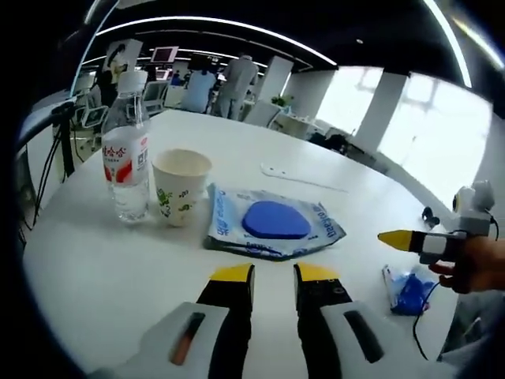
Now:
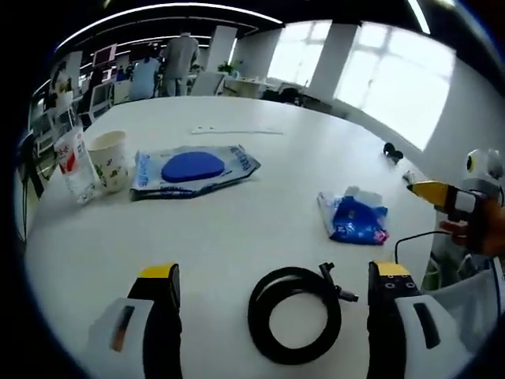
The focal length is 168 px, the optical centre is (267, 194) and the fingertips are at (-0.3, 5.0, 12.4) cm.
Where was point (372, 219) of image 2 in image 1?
[420, 292]
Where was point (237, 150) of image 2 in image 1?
[320, 210]
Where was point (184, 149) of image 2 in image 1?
[265, 196]
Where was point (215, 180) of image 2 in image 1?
[303, 244]
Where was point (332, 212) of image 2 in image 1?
[399, 287]
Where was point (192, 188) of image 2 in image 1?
[281, 250]
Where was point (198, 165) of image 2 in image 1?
[284, 221]
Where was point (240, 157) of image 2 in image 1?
[324, 220]
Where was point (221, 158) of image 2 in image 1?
[306, 217]
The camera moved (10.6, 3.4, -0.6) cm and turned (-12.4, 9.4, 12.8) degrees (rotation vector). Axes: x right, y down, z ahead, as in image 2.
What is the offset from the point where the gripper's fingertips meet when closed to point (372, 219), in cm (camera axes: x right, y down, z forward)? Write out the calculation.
Match in image 1: (420, 292)
Lens distortion: too large to triangulate
Depth by eye ~ 26.6 cm
Right of the camera ~ 19.4 cm
Down from the camera ~ 4.6 cm
Offset = (right, down, depth) - fingertips = (19.4, 4.6, 26.6) - (-0.3, 5.0, 12.4) = (19.7, -0.4, 14.2) cm
Is that point where the fingertips would close? no
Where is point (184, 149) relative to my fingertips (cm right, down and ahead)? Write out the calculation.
Match in image 1: (265, 196)
Lens distortion: too large to triangulate
Depth by eye ~ 29.1 cm
Right of the camera ~ -16.4 cm
Down from the camera ~ -8.8 cm
Offset = (right, down, depth) - fingertips = (-16.4, -8.8, 29.1) - (-0.3, 5.0, 12.4) = (-16.1, -13.8, 16.7) cm
Is that point where the fingertips would close? no
